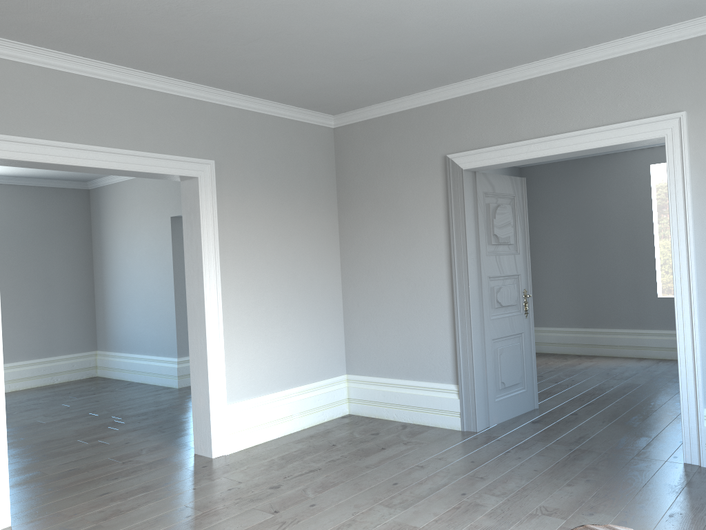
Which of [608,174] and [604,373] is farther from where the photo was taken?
[608,174]

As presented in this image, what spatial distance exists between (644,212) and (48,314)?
790 centimetres

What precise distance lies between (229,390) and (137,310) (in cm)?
383

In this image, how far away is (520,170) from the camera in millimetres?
8789

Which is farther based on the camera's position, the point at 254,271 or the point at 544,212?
the point at 544,212

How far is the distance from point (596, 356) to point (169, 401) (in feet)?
17.8

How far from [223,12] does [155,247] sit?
489cm

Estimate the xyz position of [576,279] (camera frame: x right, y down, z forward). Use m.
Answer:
(3.04, 0.26, 8.33)

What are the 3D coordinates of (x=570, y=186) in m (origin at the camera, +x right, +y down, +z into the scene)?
(2.97, -1.01, 8.34)

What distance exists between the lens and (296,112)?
208 inches

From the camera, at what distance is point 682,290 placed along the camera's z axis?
3.84 metres

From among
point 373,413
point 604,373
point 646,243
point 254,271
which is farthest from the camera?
point 646,243

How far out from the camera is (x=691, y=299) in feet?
12.5

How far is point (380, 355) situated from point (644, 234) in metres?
4.32

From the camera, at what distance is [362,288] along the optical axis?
5.53 metres

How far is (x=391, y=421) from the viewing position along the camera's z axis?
525 centimetres

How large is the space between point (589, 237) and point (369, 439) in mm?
4903

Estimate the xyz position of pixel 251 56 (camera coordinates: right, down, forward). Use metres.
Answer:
(-0.65, -1.32, 3.96)

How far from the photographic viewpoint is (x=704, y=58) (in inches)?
147

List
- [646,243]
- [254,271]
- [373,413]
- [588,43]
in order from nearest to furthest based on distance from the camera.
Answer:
[588,43] → [254,271] → [373,413] → [646,243]

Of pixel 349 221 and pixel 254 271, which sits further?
pixel 349 221

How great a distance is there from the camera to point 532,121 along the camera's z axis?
4464mm

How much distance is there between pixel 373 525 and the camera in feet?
10.4
